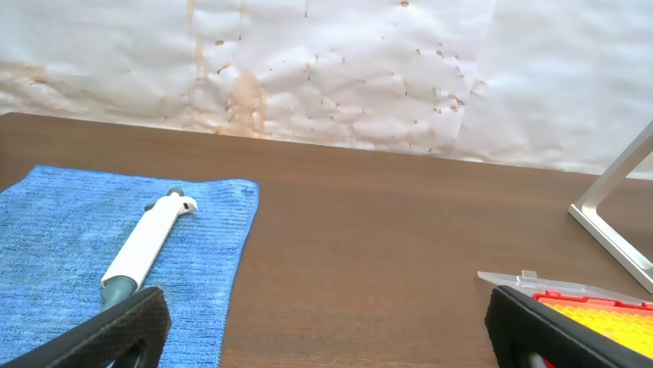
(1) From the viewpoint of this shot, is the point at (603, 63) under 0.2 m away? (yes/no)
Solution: No.
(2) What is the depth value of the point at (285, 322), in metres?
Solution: 0.281 m.
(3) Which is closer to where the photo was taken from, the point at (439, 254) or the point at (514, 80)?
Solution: The point at (439, 254).
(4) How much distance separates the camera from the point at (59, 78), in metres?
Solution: 0.566 m.
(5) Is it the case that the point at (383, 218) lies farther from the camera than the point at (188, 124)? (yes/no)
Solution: No.
